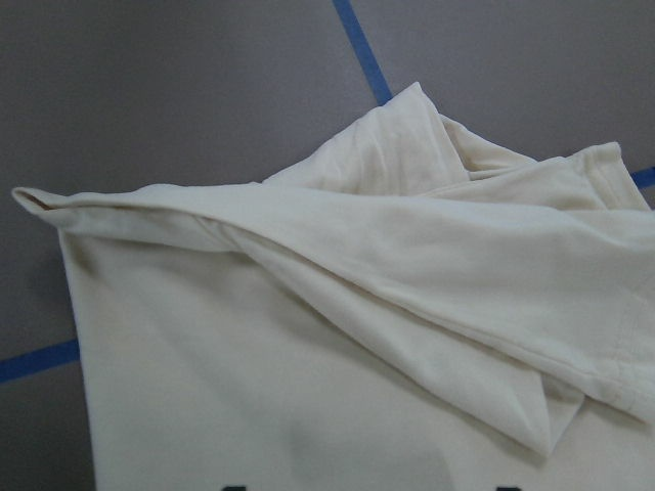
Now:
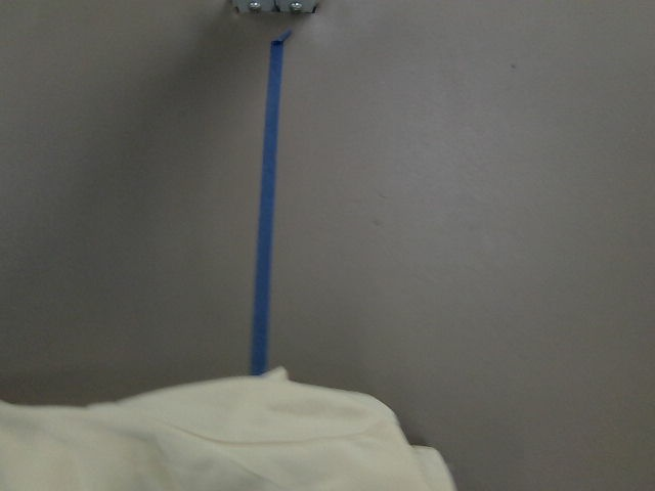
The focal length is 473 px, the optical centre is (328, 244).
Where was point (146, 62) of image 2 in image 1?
out of view
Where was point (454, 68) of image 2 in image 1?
out of view
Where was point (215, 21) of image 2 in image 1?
out of view
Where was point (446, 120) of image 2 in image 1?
out of view
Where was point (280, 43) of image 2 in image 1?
out of view
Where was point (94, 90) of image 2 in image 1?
out of view
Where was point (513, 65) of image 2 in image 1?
out of view
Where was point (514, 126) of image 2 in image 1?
out of view
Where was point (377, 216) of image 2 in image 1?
out of view
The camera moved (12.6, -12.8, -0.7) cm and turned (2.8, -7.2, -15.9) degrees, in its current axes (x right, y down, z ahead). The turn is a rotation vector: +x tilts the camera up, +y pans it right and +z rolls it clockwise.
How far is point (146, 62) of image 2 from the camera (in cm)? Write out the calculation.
Same point in image 1: out of view, so can't triangulate
Depth by eye: about 36.6 cm
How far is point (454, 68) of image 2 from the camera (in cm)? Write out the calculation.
Same point in image 1: out of view, so can't triangulate
Depth by eye: about 36.8 cm
